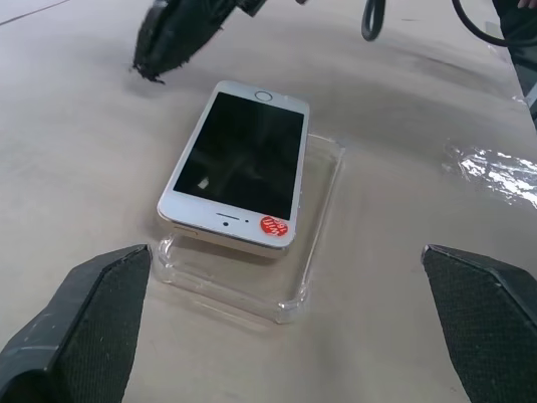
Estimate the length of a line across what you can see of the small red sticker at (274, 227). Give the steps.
Actual size ≈ 1.2 cm
Edges: (260, 220), (286, 233)
Size in pixels = √((286 - 260)² + (233 - 220)²) = 29 px
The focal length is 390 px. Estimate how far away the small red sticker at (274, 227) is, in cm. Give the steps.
Depth = focal length · actual size / size in pixels = 390 · 1.2 / 29 = 16.1 cm
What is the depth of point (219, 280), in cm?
15.3
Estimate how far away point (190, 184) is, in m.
0.167
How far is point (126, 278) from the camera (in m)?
0.083
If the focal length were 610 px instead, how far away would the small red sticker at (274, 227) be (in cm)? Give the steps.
Depth = focal length · actual size / size in pixels = 610 · 1.2 / 29 = 25.2 cm
